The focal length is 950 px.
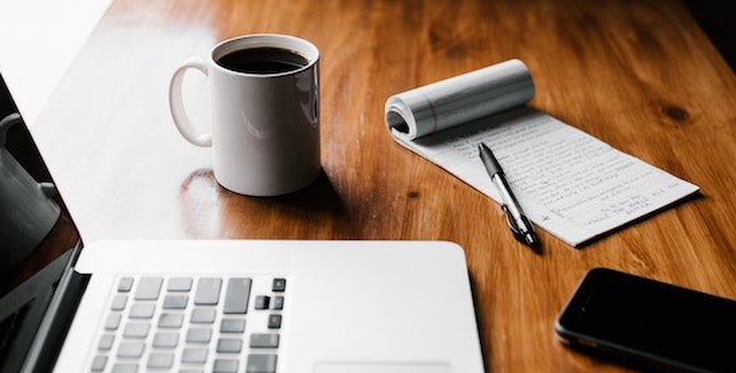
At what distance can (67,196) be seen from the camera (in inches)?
32.7

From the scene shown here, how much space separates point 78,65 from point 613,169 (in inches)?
23.6

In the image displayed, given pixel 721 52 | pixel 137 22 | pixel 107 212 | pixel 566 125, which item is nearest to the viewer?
pixel 107 212

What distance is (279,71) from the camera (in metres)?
0.81

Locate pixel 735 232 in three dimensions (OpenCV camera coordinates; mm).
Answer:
(302, 38, 775)

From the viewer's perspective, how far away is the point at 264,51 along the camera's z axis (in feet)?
2.72

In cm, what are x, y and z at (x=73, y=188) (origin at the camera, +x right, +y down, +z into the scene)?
(-26, 0, 84)

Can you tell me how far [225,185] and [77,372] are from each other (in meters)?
0.26

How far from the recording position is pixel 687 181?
0.85m

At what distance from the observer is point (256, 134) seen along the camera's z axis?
79cm

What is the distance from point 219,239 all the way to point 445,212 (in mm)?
191

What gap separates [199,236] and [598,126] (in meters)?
0.43

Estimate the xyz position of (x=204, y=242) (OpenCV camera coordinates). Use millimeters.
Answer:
(-129, 44, 754)

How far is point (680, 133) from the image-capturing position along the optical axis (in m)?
0.94

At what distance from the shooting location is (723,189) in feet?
2.75

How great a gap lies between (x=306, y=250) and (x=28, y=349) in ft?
0.72

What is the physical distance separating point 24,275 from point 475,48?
25.0 inches

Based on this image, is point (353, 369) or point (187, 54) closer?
point (353, 369)

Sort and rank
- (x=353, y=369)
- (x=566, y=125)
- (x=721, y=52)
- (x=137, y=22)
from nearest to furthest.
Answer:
(x=353, y=369), (x=566, y=125), (x=137, y=22), (x=721, y=52)

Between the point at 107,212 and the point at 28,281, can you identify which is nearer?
the point at 28,281

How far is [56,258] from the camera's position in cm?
69

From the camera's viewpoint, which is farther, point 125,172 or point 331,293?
point 125,172

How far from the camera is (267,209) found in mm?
810
